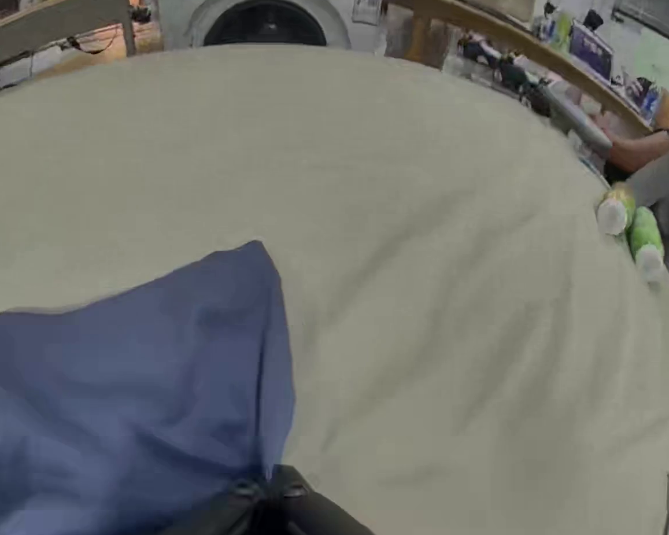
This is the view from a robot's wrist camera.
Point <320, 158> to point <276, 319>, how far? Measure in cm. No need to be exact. 15 centimetres.
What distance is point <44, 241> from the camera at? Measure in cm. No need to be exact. 14 centimetres.
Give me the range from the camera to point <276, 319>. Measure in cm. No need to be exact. 12 centimetres.
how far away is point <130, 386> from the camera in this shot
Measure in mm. 88 millimetres.
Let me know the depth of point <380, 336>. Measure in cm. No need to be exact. 14 centimetres.
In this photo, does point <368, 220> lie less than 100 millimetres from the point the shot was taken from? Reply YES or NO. NO.
